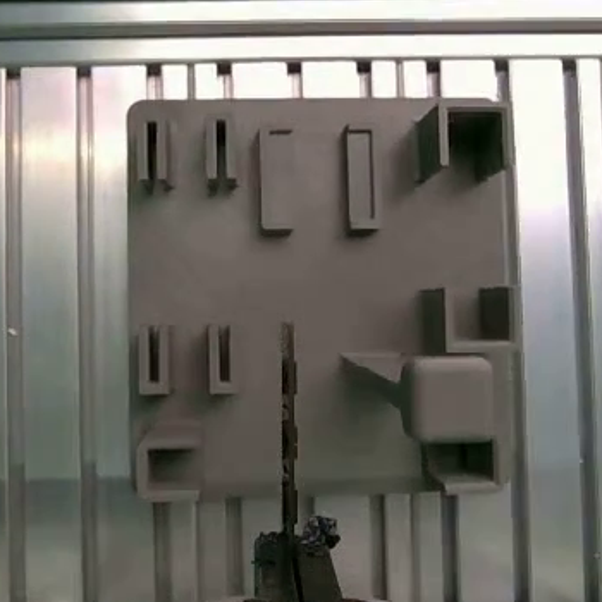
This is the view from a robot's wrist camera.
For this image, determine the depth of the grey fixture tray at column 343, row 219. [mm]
373 millimetres
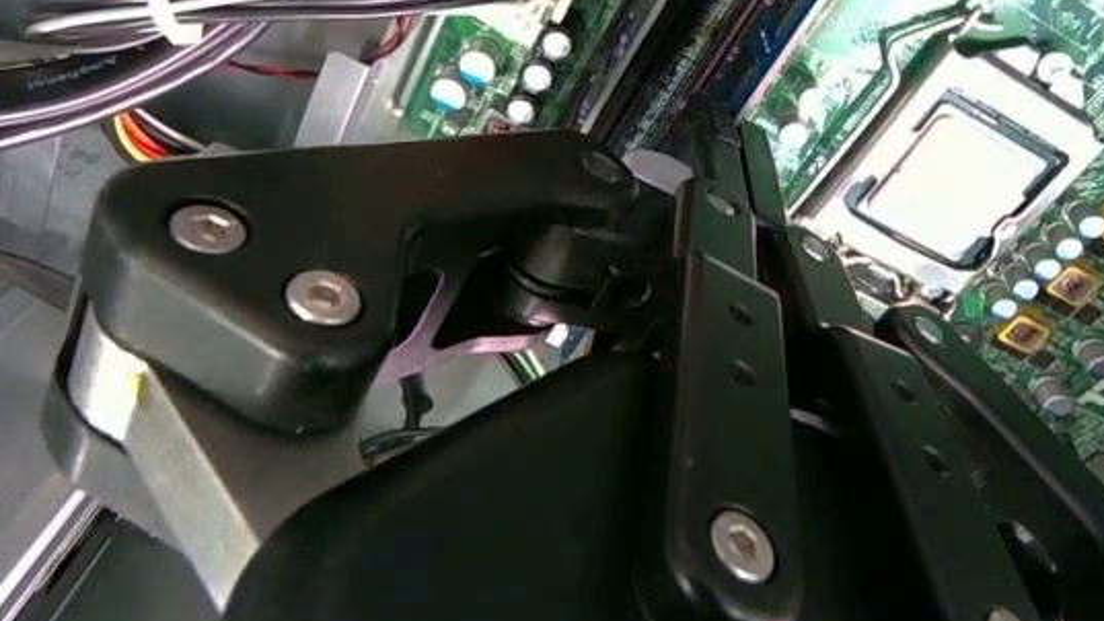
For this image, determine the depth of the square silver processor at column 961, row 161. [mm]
187 millimetres
